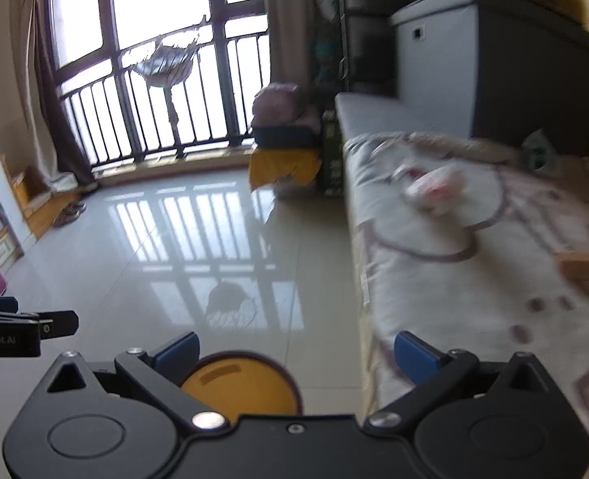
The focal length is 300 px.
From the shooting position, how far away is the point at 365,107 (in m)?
0.876

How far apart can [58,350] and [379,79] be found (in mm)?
1660

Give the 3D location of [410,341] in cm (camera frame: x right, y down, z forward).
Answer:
(4.5, 3.9, 10.5)

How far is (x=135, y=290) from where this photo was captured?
1.084 meters

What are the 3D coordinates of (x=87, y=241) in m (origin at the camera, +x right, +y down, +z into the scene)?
(-1.216, -0.011, 1.475)

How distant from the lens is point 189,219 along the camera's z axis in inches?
59.31

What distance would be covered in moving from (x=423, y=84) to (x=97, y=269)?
4.973 ft

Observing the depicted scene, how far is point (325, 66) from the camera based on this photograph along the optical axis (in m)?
1.451

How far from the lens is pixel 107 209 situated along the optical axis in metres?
1.782

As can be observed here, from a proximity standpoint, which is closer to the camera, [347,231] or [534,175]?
[534,175]

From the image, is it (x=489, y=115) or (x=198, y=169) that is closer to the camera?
(x=489, y=115)

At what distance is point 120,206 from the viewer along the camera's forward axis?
178.8 centimetres

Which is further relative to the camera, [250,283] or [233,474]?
[250,283]

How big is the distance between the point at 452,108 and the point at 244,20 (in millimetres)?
1592

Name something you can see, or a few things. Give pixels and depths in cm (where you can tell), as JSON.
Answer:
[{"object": "small wooden block", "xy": [583, 264]}, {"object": "patterned cloth", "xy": [475, 286], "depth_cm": 22.5}, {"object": "green packet", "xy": [538, 150], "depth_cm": 39.4}]

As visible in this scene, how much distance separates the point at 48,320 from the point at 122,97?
7.636ft

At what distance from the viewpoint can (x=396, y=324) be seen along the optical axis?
0.684 feet

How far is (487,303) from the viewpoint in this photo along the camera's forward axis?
208 mm
